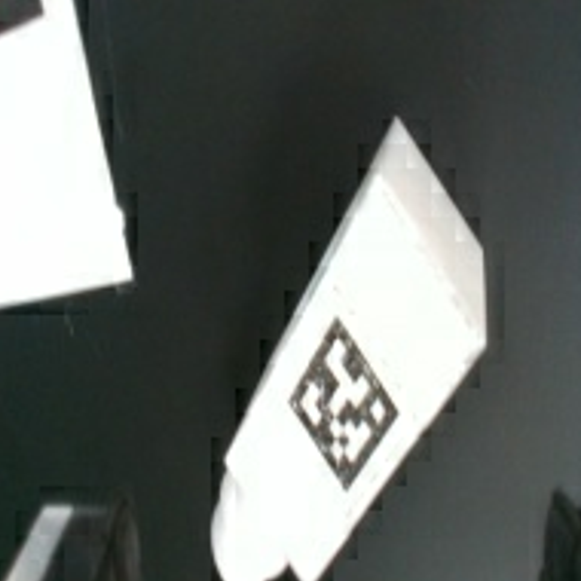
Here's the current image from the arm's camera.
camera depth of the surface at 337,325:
11cm
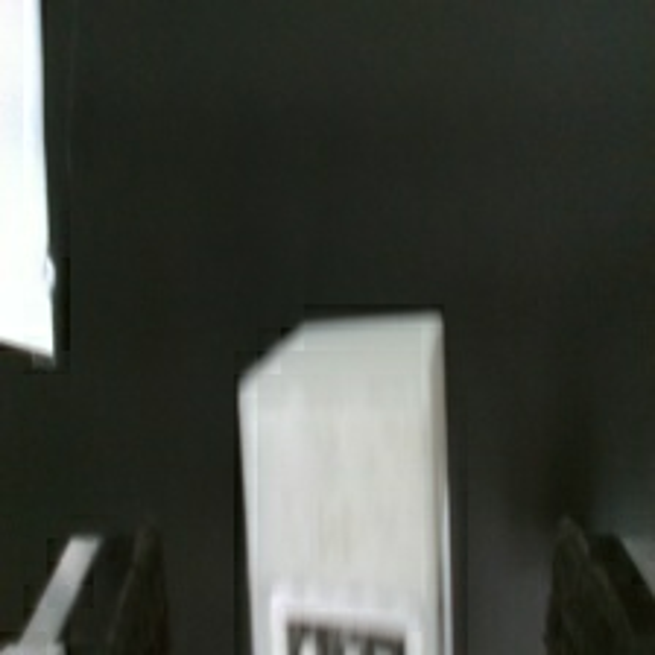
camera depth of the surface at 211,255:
11cm
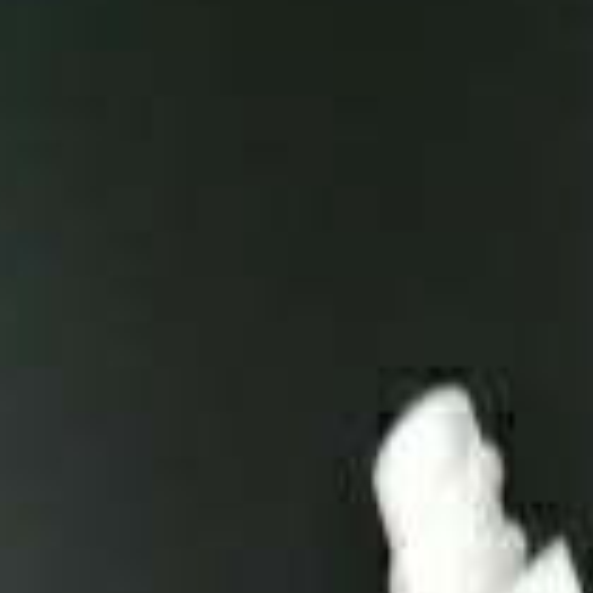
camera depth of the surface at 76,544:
19cm
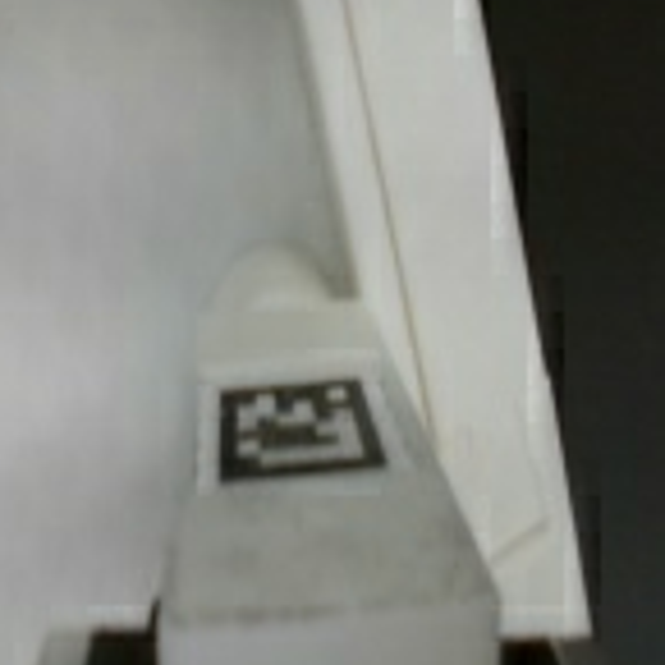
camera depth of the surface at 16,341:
15cm
